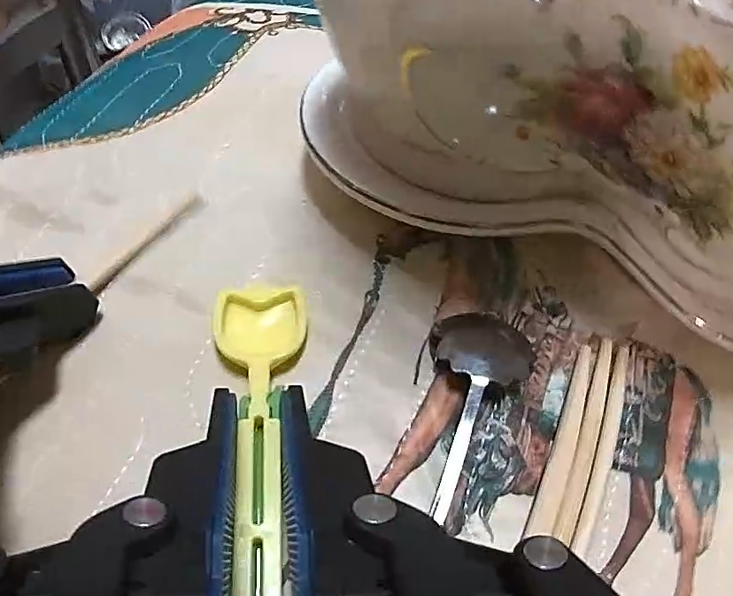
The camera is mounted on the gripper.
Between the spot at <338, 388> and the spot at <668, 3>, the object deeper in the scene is the spot at <338, 388>.
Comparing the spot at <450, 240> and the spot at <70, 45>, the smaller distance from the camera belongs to the spot at <450, 240>.
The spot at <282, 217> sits 0.164 metres from the camera.
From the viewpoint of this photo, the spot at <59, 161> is 0.174 metres away.
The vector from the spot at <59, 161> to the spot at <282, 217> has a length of 0.091 metres.
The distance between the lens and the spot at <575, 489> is 0.118 metres.
